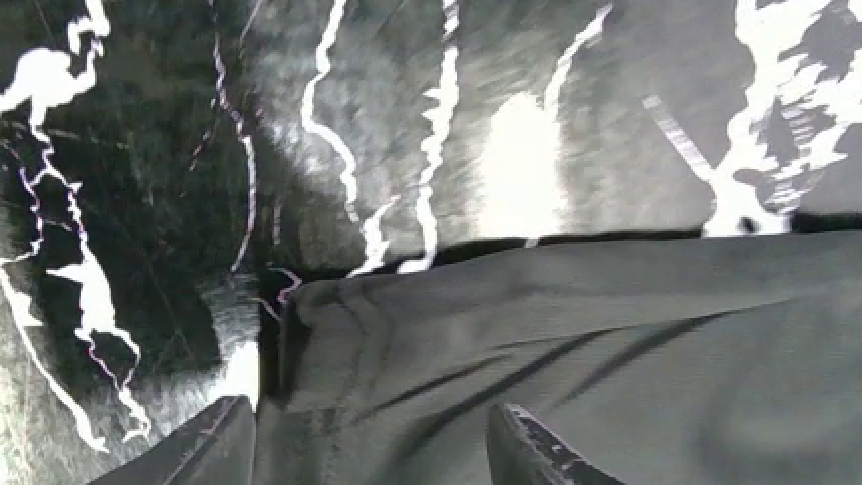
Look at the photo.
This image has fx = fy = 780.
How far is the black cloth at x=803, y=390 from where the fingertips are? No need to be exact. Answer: 15 centimeters
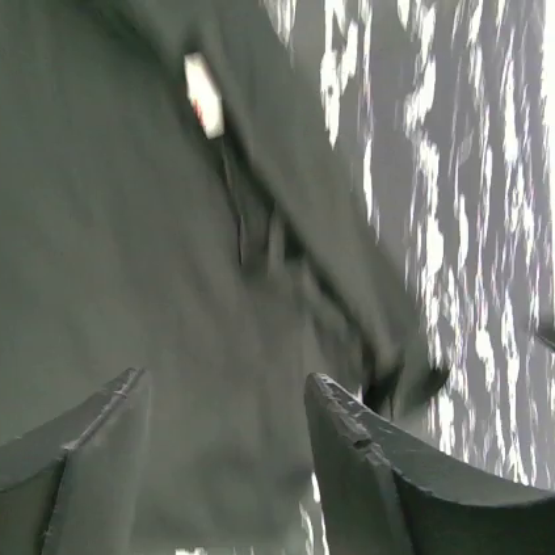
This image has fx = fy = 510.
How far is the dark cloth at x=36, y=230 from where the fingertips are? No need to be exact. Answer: 17 centimeters
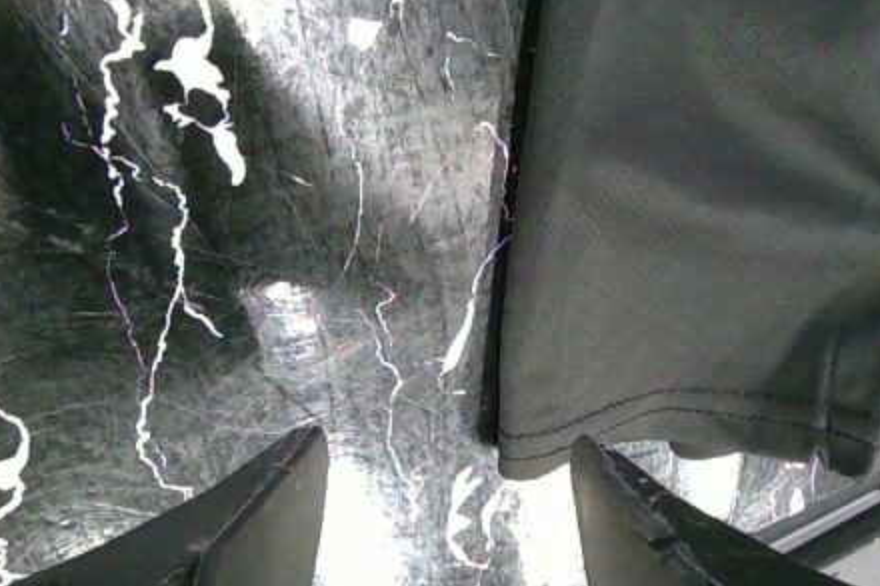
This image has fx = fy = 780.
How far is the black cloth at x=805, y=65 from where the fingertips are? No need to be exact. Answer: 12 centimeters
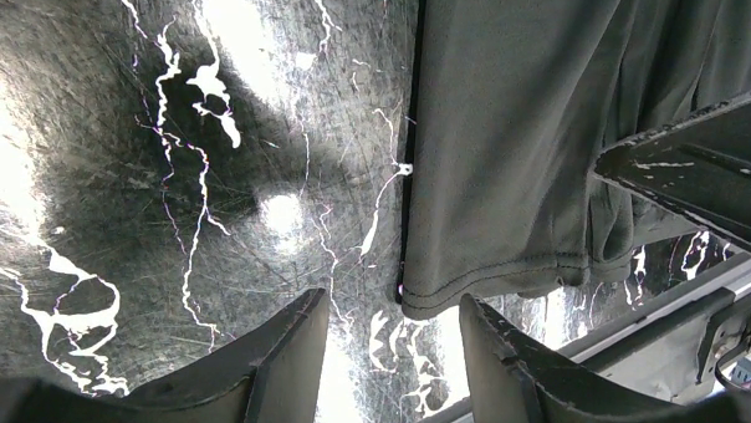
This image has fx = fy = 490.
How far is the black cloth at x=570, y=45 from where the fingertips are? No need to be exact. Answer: 14 centimeters
